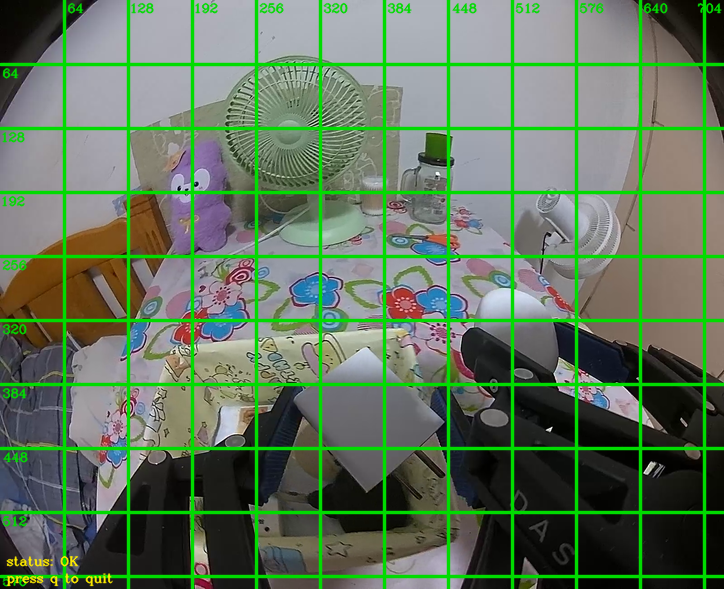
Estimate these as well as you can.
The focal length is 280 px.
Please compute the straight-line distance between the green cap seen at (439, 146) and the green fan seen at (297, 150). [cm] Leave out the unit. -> 27.2
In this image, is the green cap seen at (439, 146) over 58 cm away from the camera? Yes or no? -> No
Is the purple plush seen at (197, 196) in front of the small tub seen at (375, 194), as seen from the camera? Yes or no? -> Yes
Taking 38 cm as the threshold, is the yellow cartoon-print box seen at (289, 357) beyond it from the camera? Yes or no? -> No
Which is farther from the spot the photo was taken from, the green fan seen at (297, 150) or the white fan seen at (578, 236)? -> white fan
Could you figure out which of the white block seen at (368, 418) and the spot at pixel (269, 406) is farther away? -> spot at pixel (269, 406)
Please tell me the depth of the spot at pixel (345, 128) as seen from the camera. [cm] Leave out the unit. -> 31.1
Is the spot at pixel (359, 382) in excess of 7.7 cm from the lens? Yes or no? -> Yes
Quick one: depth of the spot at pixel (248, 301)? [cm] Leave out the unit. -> 37.0
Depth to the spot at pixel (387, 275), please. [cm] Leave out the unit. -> 41.5
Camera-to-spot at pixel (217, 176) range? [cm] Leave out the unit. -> 42.0
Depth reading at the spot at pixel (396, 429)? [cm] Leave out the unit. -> 9.2
